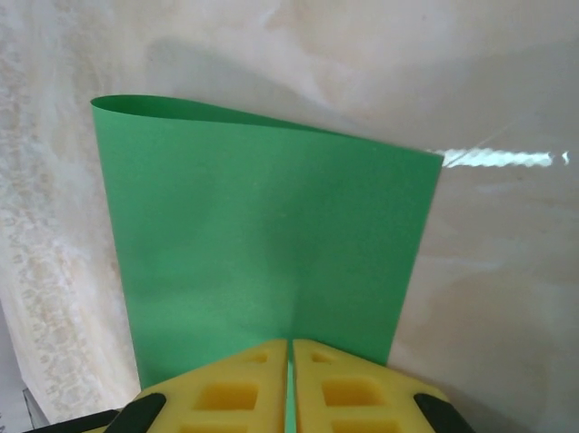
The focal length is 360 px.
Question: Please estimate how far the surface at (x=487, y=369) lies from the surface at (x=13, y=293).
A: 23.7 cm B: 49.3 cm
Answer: B

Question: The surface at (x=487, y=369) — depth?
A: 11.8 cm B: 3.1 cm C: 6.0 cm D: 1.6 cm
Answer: C

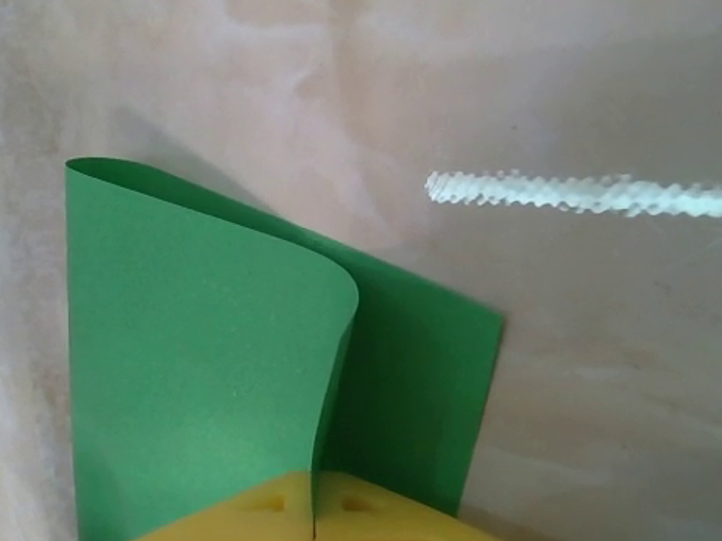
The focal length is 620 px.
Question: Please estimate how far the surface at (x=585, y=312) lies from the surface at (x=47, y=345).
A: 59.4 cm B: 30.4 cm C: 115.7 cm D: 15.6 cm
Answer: D

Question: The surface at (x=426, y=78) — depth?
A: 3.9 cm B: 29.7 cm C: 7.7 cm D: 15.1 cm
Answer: C

